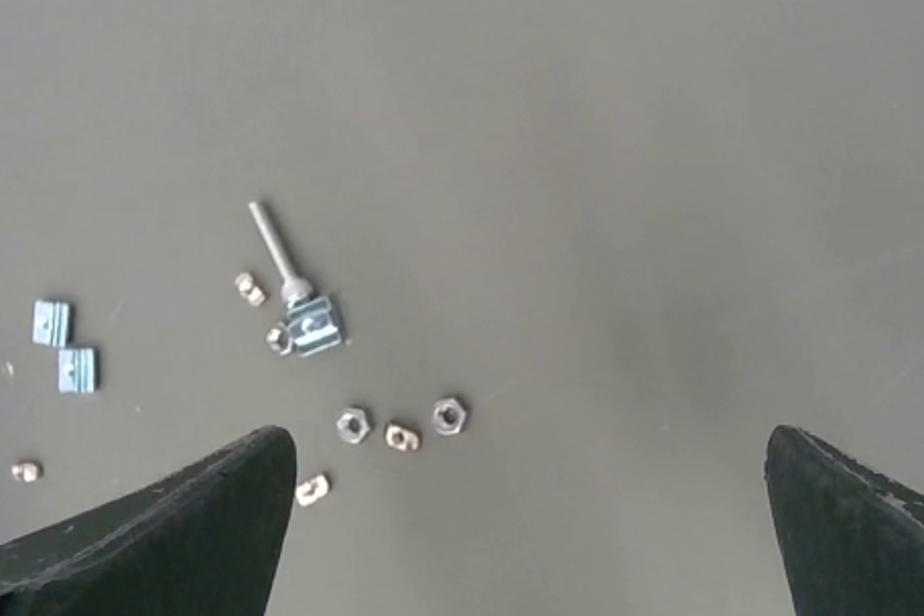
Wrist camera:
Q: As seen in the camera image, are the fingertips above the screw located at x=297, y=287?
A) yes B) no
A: B)
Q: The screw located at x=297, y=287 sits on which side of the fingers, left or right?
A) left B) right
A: A)
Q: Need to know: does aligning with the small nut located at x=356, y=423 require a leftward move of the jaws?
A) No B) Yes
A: B)
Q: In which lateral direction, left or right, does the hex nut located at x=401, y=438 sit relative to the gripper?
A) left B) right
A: A)
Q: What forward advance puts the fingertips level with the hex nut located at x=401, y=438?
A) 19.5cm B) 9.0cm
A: B)
